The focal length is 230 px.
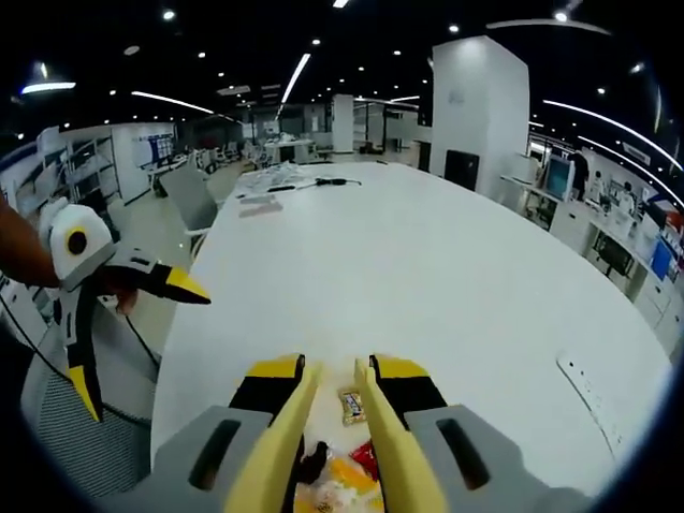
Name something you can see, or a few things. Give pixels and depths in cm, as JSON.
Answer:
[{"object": "table", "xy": [428, 266], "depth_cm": 44.3}, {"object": "candy", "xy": [352, 404], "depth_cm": 20.3}]

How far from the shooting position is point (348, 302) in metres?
0.358

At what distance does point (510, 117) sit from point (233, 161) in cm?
717.9

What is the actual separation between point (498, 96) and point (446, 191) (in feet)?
7.281

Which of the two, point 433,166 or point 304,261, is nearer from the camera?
point 304,261

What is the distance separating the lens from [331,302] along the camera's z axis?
1.181ft

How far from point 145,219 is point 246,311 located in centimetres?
478.9

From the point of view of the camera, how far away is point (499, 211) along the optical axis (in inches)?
30.66

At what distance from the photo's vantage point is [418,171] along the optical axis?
1411 mm

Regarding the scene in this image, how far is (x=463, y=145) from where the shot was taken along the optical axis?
2.308m

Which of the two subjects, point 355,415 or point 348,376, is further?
point 348,376

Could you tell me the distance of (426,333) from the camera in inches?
11.79

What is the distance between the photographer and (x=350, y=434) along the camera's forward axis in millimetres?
178

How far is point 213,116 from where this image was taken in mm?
5123

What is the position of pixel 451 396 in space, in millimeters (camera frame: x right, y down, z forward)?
(131, 167, 210)

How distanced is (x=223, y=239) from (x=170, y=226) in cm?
333.6

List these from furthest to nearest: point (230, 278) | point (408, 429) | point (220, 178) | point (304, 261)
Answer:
point (220, 178) → point (304, 261) → point (230, 278) → point (408, 429)

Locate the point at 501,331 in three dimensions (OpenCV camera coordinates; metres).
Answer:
(0.258, 0.120, 0.286)
